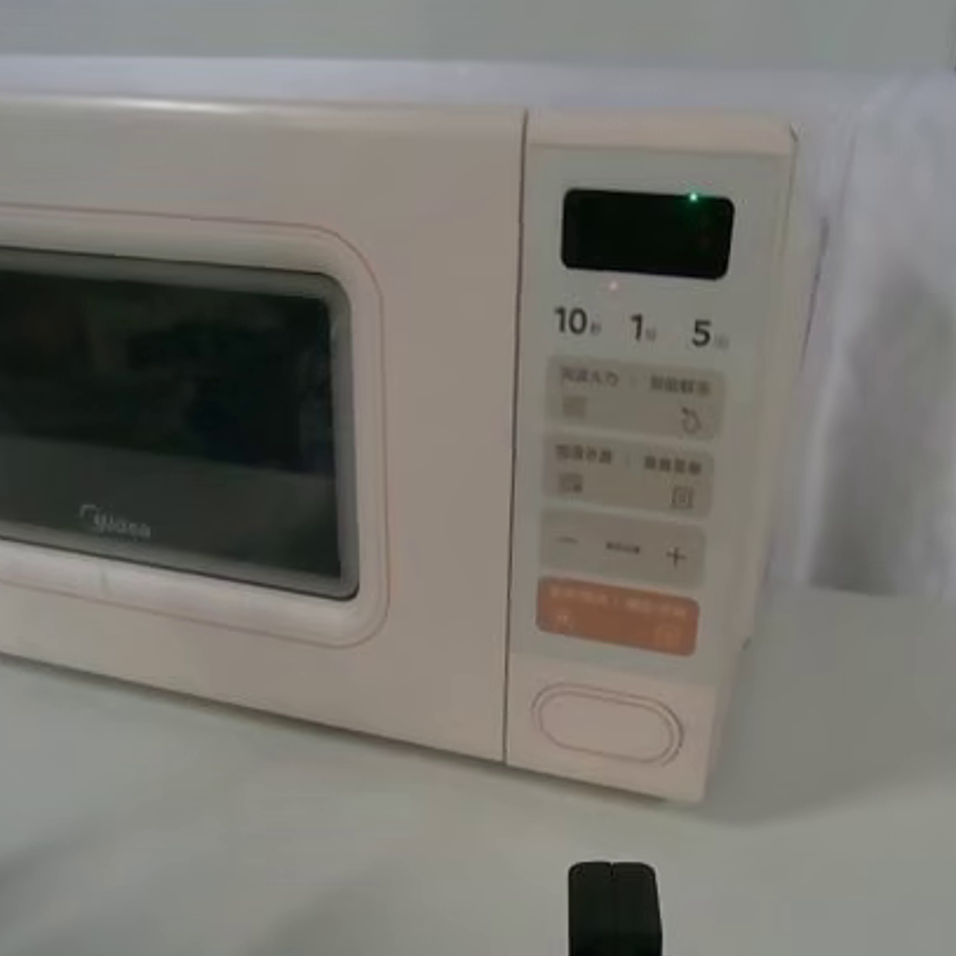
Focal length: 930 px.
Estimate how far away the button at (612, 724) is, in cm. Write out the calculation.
Actual size ≈ 5.7 cm
Endpoints: (533, 710), (679, 736)
Size in pixels = √((679 - 533)² + (736 - 710)²) = 148 px
Distance = focal length × actual size / size in pixels = 930 × 5.7 / 148 = 35.8 cm
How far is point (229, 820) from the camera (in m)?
0.353
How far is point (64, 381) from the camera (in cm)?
36.8
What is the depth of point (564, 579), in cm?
33.4
